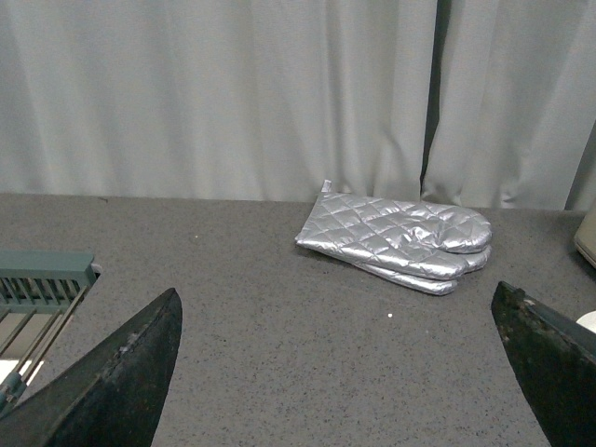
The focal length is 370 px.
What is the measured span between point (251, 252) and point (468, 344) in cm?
30.3

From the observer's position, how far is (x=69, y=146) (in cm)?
61.9

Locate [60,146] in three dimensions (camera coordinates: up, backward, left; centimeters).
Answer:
(13.9, -62.0, 40.0)

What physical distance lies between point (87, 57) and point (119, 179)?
19.8 cm

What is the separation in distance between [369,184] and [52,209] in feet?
1.783

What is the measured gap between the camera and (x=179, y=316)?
0.320 feet

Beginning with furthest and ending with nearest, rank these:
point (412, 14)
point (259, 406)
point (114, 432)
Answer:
1. point (412, 14)
2. point (259, 406)
3. point (114, 432)

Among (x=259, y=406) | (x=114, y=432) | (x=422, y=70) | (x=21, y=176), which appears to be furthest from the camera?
(x=21, y=176)

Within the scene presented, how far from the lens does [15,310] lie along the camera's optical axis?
0.504 m

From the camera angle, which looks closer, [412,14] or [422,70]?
[412,14]

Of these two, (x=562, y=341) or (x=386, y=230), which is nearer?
(x=562, y=341)

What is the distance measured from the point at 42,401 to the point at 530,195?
2.450 ft

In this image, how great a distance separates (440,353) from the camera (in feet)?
1.329

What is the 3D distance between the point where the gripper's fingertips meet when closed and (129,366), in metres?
0.053

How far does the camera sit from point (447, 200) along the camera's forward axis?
0.647m

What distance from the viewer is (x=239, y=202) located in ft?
2.148

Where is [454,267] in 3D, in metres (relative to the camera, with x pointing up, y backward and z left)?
(-0.049, -0.470, -0.199)

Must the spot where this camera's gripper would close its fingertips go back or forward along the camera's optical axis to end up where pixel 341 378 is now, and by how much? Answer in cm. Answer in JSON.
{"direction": "forward", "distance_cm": 27.4}

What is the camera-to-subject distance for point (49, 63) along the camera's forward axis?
54.7 centimetres

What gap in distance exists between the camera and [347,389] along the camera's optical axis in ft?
1.199

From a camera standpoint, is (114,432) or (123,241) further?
(123,241)

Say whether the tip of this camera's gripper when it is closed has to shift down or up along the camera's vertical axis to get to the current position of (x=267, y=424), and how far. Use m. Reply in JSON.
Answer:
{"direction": "down", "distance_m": 0.159}

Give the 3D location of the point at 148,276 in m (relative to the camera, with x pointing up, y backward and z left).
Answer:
(-0.063, -0.497, 0.200)

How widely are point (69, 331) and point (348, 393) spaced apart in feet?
1.051

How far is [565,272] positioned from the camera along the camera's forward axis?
528mm

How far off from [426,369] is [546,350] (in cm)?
34.1

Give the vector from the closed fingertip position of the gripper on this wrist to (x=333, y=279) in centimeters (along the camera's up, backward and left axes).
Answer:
(-5.0, -39.6, -3.8)
